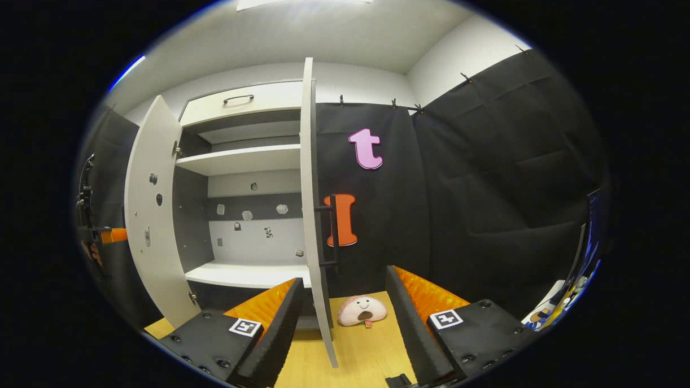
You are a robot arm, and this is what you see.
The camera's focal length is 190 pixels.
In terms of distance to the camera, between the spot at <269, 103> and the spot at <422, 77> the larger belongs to the spot at <422, 77>.
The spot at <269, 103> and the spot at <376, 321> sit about 106.1cm from each other.
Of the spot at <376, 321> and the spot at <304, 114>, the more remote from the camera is the spot at <376, 321>.
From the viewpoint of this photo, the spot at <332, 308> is 75.5cm away.
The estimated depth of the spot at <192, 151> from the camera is 50.1cm.
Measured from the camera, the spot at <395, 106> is 114.1cm away.
